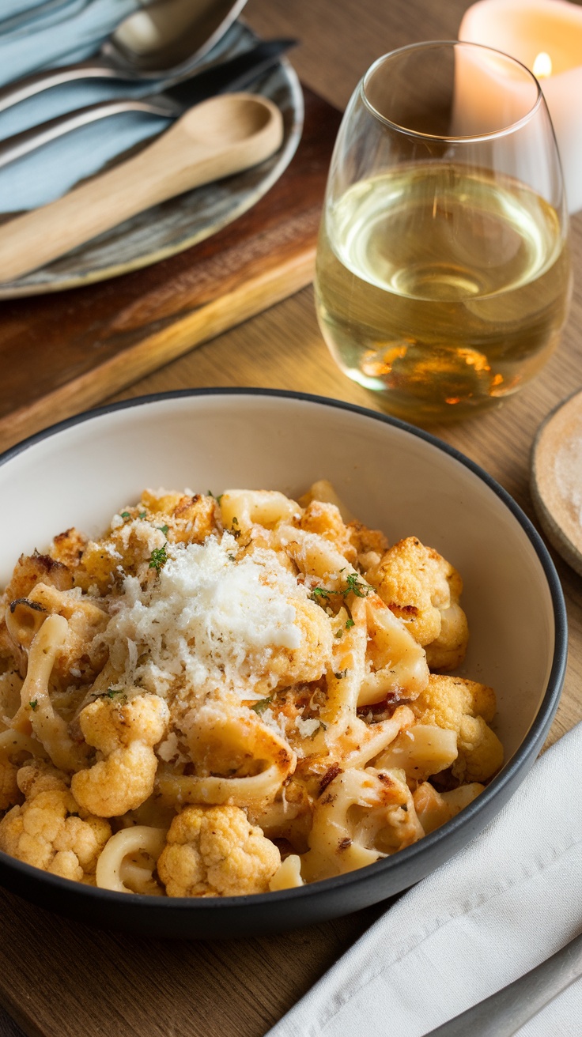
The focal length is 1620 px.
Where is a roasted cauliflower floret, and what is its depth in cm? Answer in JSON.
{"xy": [425, 599], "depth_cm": 48.1}
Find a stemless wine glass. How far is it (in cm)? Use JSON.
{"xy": [443, 231], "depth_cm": 51.5}
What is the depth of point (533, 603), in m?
0.485
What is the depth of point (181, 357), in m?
0.609
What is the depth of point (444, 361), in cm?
52.8
